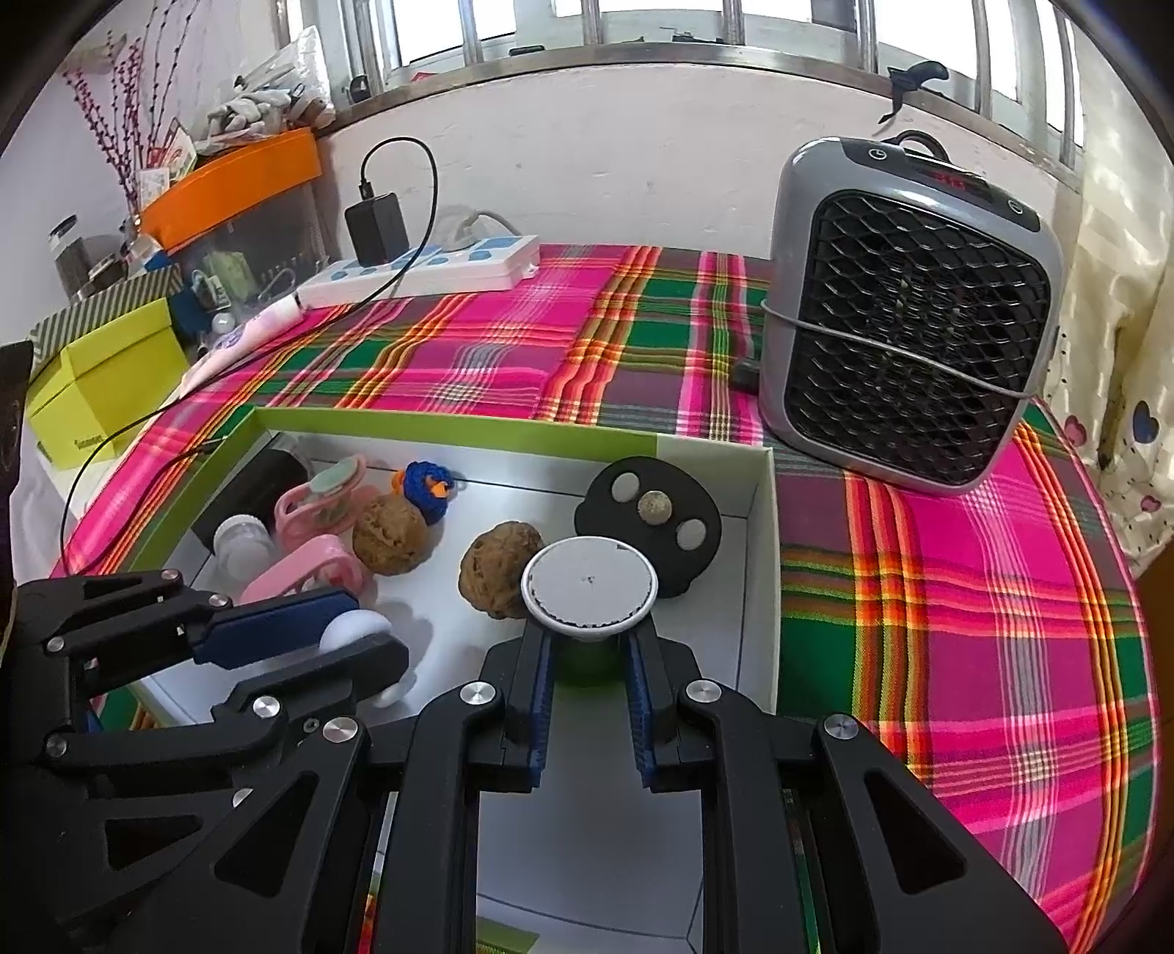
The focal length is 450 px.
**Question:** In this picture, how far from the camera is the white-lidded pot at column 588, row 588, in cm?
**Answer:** Roughly 10.7 centimetres from the viewpoint.

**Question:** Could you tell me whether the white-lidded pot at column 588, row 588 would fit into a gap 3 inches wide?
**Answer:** yes

